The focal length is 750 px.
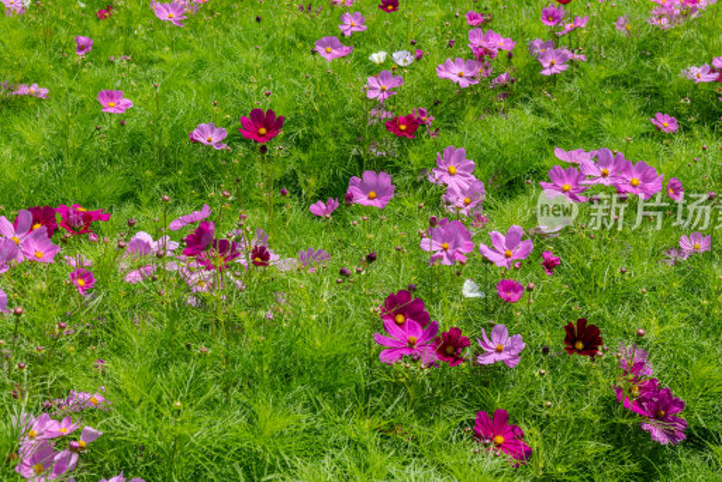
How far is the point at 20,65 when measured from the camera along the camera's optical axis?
3815 mm

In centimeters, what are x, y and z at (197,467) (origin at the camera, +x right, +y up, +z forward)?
(-39, -54, 177)

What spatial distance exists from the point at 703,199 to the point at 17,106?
10.3 feet

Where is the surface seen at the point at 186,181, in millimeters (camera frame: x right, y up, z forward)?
(-762, 261, 3193)

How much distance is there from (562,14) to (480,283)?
83.3 inches

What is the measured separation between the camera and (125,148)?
131 inches

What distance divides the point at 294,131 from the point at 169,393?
186 centimetres

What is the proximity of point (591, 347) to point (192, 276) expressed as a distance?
3.79 ft

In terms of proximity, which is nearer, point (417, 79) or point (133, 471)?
point (133, 471)

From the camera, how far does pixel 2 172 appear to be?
305 cm

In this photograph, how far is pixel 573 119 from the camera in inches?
142

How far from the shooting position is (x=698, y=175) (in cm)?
326

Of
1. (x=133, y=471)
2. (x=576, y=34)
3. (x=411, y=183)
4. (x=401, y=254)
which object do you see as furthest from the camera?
(x=576, y=34)

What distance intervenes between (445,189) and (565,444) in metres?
1.37

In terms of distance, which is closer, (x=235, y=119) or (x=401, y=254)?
(x=401, y=254)

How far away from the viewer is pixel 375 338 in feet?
6.45

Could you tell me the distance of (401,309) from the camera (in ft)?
6.70

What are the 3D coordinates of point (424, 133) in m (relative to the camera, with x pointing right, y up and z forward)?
(0.29, 0.50, 3.48)

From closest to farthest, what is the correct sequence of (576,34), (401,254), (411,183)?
1. (401,254)
2. (411,183)
3. (576,34)

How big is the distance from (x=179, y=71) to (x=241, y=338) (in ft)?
7.15

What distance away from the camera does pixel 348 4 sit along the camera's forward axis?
4.46 m

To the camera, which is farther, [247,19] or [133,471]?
[247,19]

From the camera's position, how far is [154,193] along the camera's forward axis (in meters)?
3.10
